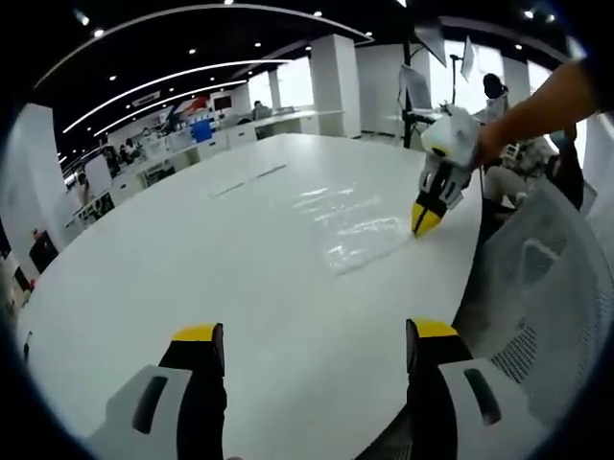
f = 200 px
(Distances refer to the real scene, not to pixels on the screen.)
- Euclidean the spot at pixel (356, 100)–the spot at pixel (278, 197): 178.6 in
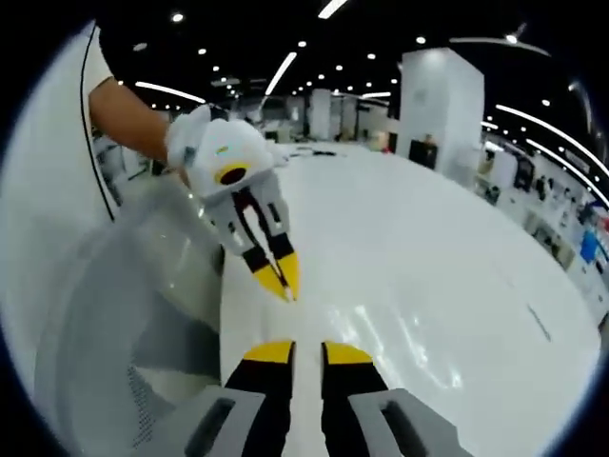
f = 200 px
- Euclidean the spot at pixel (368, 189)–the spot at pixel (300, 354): 19.0 in
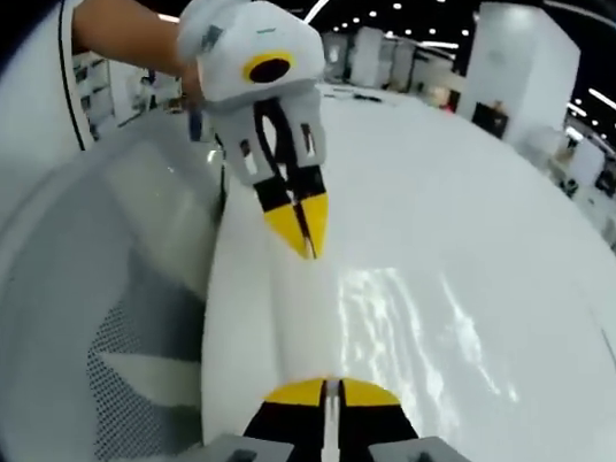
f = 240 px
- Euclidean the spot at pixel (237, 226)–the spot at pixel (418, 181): 13.2 in
